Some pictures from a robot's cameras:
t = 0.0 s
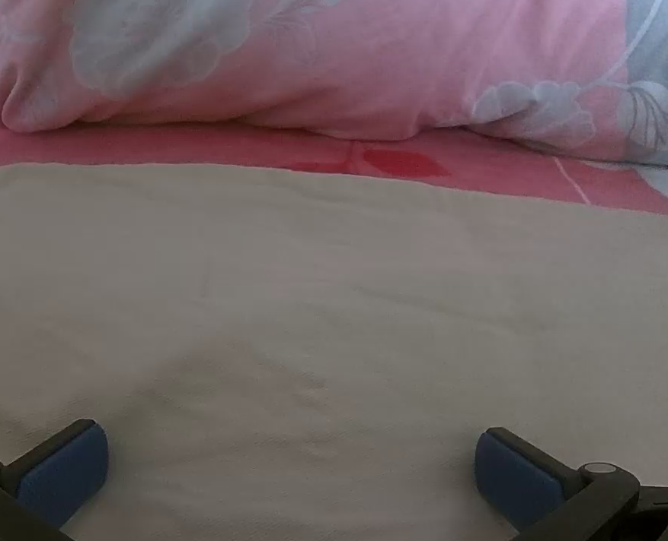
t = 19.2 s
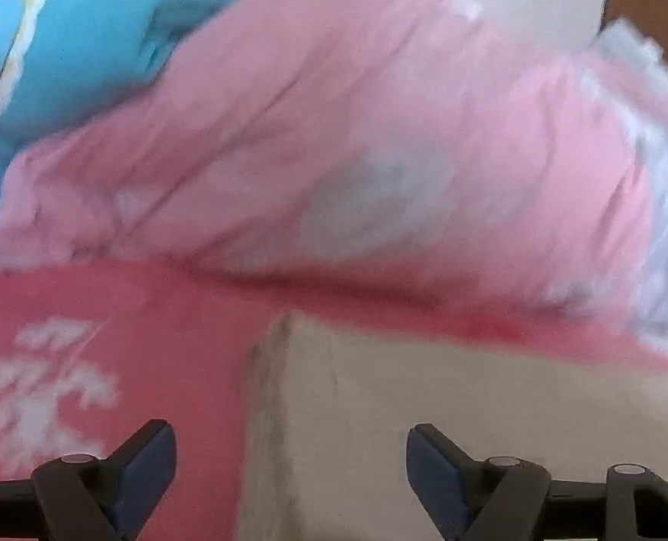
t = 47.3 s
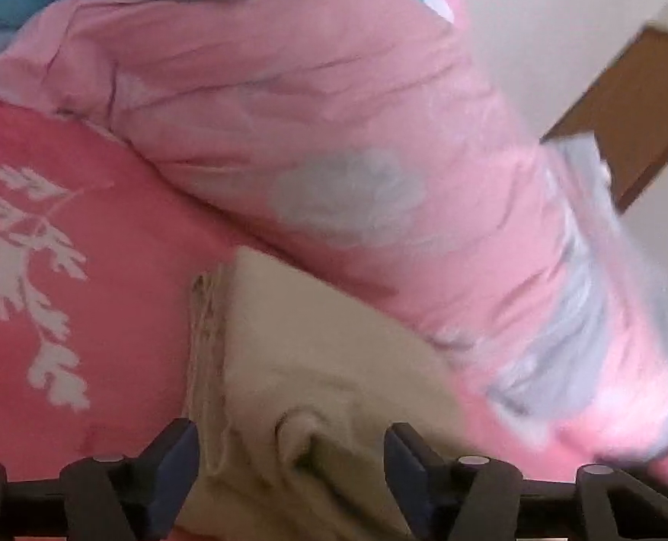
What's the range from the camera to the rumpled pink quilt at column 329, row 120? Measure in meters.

Its depth is about 0.406 m.

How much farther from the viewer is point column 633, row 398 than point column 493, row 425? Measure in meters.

By about 0.108 m.

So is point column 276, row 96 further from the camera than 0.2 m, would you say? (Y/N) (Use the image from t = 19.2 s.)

Y

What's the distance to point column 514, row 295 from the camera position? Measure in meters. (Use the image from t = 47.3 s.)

Estimated at 0.537 m.

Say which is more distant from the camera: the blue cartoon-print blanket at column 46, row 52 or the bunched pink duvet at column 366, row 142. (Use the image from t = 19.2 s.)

The bunched pink duvet is more distant.

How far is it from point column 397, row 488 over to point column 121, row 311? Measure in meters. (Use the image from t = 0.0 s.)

Approximately 0.105 m.

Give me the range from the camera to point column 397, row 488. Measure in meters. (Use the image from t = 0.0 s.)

Depth: 0.135 m.

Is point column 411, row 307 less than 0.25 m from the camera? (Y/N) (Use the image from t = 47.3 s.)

N

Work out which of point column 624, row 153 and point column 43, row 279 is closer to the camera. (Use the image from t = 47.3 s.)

Point column 43, row 279 is nearer.

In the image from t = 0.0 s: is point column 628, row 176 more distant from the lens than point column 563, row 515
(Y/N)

Y

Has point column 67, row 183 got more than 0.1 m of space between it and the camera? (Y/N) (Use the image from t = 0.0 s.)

Y

